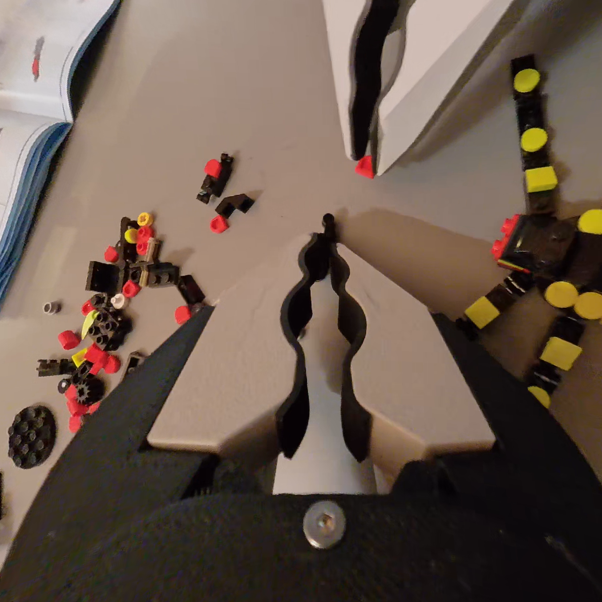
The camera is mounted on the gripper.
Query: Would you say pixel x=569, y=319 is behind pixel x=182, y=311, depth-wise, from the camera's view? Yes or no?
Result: no
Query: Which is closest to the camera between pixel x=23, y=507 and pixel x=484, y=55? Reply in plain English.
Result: Pixel x=484, y=55 is in front.
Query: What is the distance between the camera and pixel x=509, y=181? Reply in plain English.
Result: 12.8 cm.
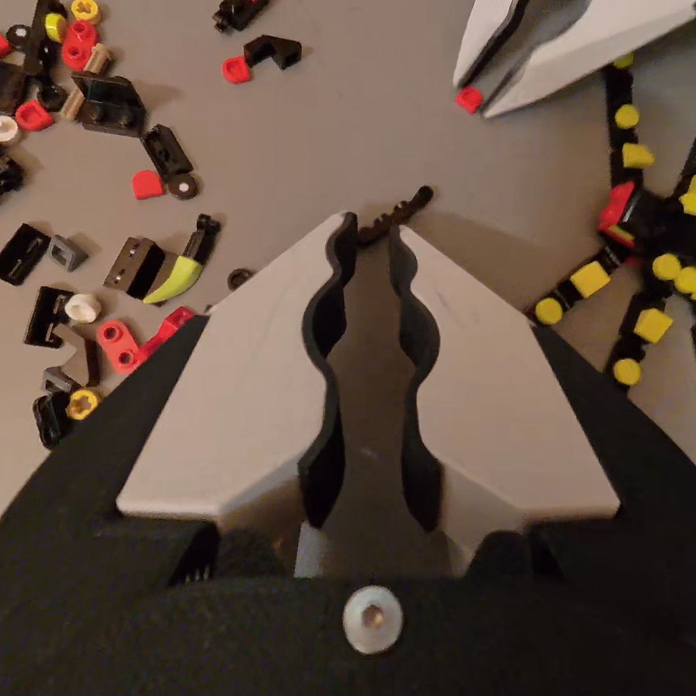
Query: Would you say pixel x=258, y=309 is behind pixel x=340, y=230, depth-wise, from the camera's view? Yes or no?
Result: no
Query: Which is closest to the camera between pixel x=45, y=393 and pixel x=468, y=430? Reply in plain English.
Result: Pixel x=468, y=430 is in front.
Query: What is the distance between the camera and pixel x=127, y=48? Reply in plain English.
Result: 15.2 cm.
